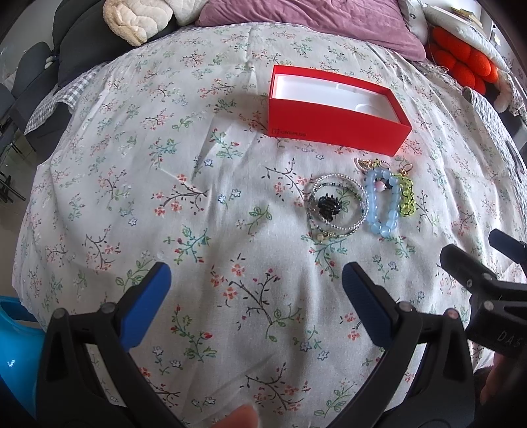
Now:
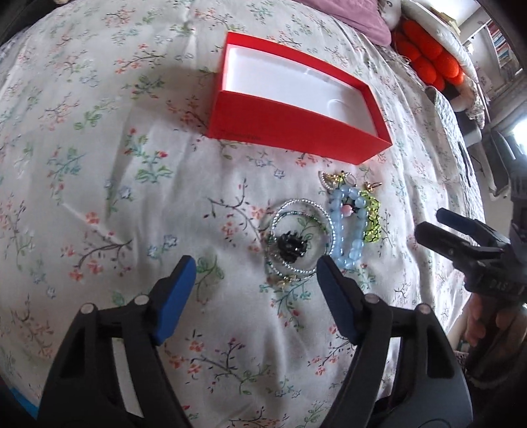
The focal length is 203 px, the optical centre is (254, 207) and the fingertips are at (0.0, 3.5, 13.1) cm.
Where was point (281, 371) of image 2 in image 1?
[311, 317]
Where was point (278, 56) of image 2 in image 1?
[314, 78]
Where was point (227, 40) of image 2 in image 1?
[274, 71]
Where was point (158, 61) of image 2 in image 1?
[230, 90]
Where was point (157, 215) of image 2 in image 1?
[229, 175]
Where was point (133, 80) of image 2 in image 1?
[214, 102]
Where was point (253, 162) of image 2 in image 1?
[300, 149]
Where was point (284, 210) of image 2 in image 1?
[324, 180]
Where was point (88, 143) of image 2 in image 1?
[182, 136]
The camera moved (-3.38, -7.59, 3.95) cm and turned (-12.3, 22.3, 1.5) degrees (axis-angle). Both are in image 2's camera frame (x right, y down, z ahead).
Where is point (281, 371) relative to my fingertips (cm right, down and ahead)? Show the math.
In image 1: (311, 317)
Lens distortion: too large to triangulate
Depth by eye ≈ 12.2 cm
Right of the camera ≈ 2.2 cm
Down from the camera ≈ 13.1 cm
Offset = (right, down, depth) - fingertips = (2.2, 13.1, 12.2) - (0.0, 3.5, 13.1) = (2.2, 9.6, -0.9) cm
Would the fingertips close on that exact spot? no
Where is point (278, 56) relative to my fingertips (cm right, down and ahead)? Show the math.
In image 1: (314, 78)
Lens distortion: too large to triangulate
Depth by eye ≈ 16.4 cm
Right of the camera ≈ 2.4 cm
Down from the camera ≈ -15.5 cm
Offset = (right, down, depth) - fingertips = (2.4, -15.5, 16.4) - (0.0, 3.5, 13.1) = (2.4, -19.0, 3.3) cm
Would the fingertips close on that exact spot? no
